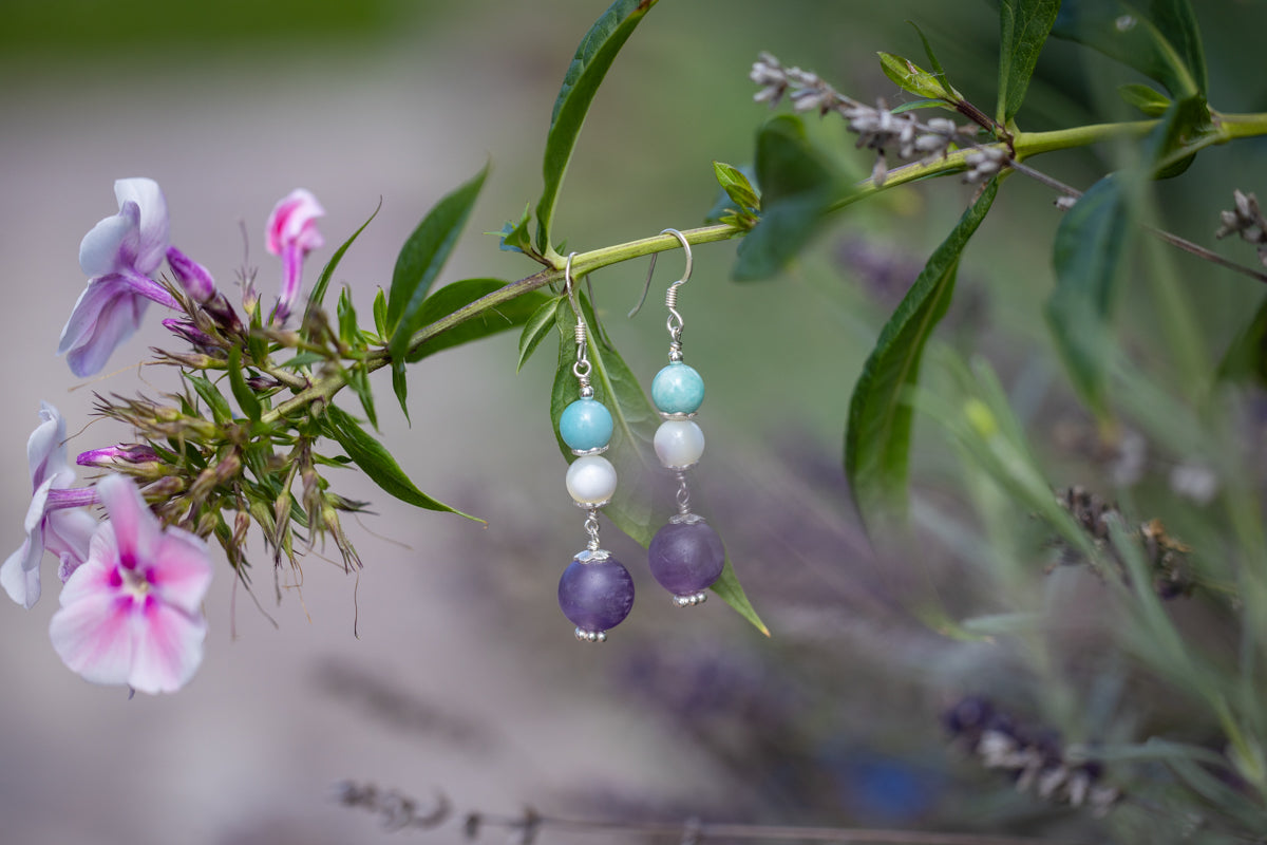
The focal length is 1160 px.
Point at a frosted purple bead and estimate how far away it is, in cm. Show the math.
Location: (685, 557)
Edge pixels: (648, 561), (724, 551)
Size in the image = √((724 − 648)² + (561 − 551)²) = 77 px
True size ≈ 1.1 cm
Depth = focal length × true size / size in the image = 1160 × 1.1 / 77 = 16.6 cm
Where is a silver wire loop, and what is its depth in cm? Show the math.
Location: (578, 334)
Edge pixels: (568, 255), (588, 397)
Size in the image = √((588 − 568)² + (397 − 255)²) = 143 px
True size ≈ 2.1 cm
Depth = focal length × true size / size in the image = 1160 × 2.1 / 143 = 17.0 cm
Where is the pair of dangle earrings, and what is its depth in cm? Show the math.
Location: (597, 484)
Edge pixels: (601, 640), (665, 229)
Size in the image = √((665 − 601)² + (640 − 229)²) = 416 px
True size ≈ 6.2 cm
Depth = focal length × true size / size in the image = 1160 × 6.2 / 416 = 17.3 cm
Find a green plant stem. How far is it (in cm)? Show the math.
Location: (507, 296)
Edge pixels: (260, 420), (739, 227)
Size in the image = √((739 − 260)² + (420 − 227)²) = 516 px
True size ≈ 7.0 cm
Depth = focal length × true size / size in the image = 1160 × 7.0 / 516 = 15.7 cm
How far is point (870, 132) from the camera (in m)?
0.144
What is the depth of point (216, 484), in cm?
15.0
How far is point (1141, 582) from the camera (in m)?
0.170
